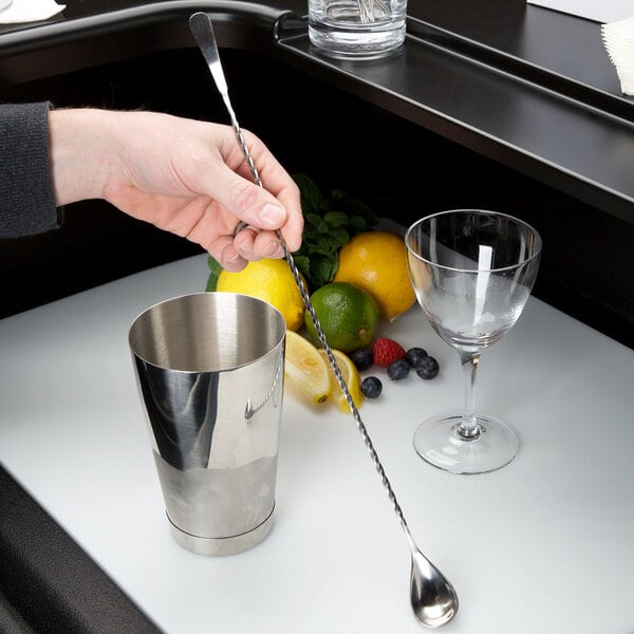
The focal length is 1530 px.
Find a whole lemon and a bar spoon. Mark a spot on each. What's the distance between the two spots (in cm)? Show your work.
Whole lemon: at (378, 271), depth ≈ 108.7 cm
Bar spoon: at (422, 570), depth ≈ 84.1 cm
Offset across the image ≈ 17.2 cm
Depth offset = 108.7 − 84.1 = 24.6 cm
Total distance = √(offset across the image² + depth offset²) = √(17.2² + 24.6²) = 30.0 cm
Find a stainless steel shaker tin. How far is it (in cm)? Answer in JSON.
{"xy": [213, 413], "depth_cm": 84.4}
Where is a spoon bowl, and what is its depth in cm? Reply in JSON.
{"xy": [430, 592], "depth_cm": 83.4}
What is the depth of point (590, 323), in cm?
113.6
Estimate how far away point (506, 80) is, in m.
0.964
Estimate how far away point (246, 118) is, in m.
1.247
